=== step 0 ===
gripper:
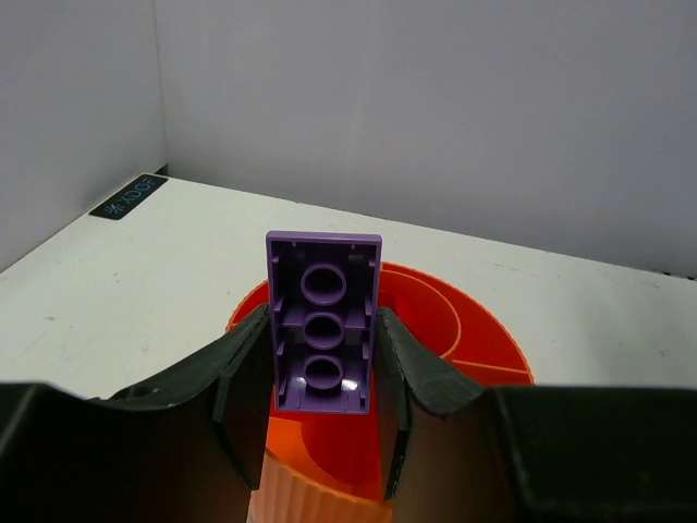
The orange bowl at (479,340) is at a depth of 24 cm.
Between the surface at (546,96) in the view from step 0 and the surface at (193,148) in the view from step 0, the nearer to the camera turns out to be the surface at (546,96) in the view from step 0.
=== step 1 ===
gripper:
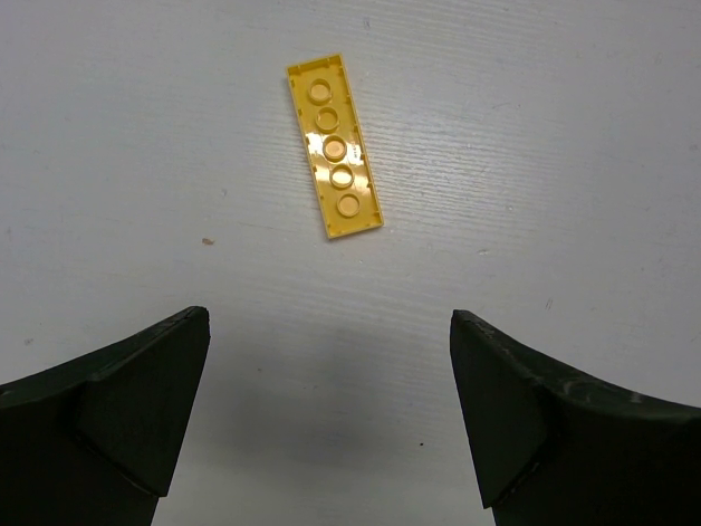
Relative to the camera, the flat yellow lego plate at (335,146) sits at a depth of 24 cm.
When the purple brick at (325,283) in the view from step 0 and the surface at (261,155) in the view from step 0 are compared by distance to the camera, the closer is the purple brick at (325,283) in the view from step 0.
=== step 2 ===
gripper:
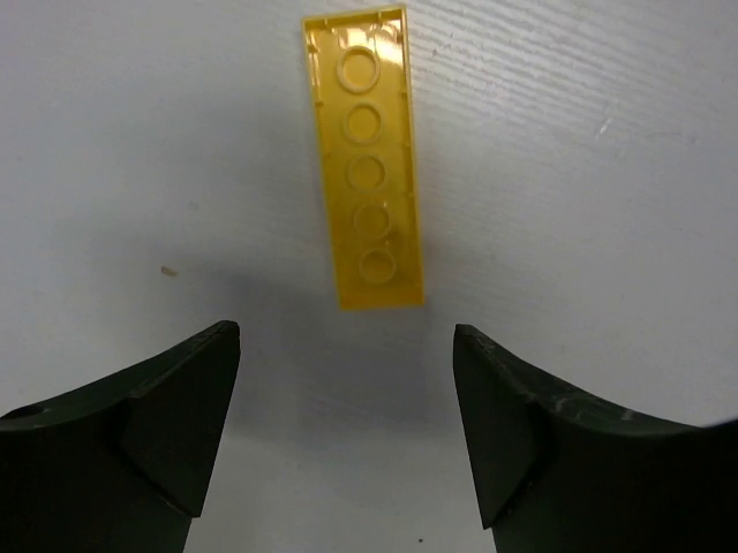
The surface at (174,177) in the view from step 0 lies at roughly 59 cm from the camera.
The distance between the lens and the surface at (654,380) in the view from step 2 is 18 cm.
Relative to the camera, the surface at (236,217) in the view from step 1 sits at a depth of 25 cm.
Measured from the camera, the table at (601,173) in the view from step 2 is 15 cm away.
